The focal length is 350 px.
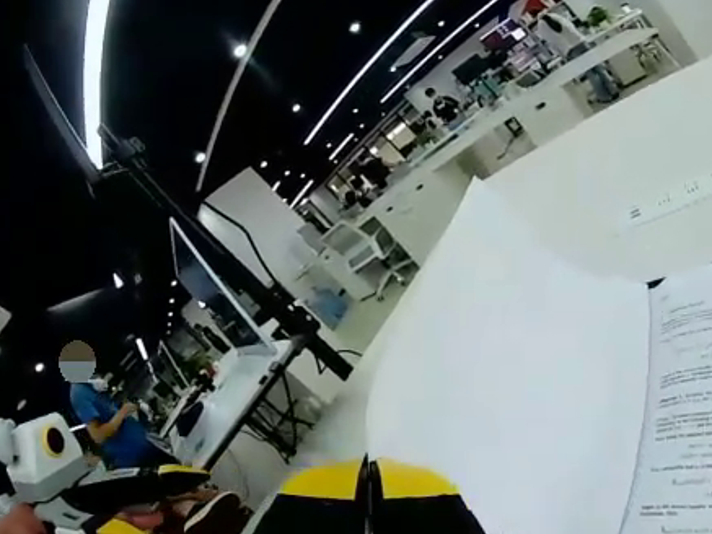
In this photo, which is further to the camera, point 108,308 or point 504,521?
point 108,308

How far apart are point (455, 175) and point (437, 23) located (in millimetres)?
4259

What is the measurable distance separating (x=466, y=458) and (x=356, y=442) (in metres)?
0.185

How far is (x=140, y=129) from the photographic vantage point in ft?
9.038

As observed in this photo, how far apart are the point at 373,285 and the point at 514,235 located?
306.2 centimetres

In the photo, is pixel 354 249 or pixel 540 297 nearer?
pixel 540 297

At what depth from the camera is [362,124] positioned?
18.134 ft

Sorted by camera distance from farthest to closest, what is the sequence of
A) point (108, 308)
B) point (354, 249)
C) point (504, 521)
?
point (354, 249) → point (108, 308) → point (504, 521)

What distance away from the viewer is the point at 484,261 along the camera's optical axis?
538 millimetres

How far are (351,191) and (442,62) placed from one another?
9.589 ft

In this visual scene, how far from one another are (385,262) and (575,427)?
10.810 feet

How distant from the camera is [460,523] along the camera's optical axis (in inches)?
2.36

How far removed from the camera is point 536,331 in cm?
30.1

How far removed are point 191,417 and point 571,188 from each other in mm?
830

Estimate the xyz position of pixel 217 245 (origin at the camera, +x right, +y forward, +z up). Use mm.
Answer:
(-254, 601, 46)

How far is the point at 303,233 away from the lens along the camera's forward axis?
3.922 meters

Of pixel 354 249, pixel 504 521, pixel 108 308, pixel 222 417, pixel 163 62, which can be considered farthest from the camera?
pixel 354 249

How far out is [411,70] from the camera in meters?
5.303

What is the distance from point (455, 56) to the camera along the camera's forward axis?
5.079 metres

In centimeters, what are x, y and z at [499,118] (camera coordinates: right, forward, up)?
(99.9, 214.6, 109.1)

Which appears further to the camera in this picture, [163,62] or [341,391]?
[163,62]

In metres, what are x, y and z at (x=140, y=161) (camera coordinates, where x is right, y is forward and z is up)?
(-0.425, 0.571, 0.224)

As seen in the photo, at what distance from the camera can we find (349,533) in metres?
0.058
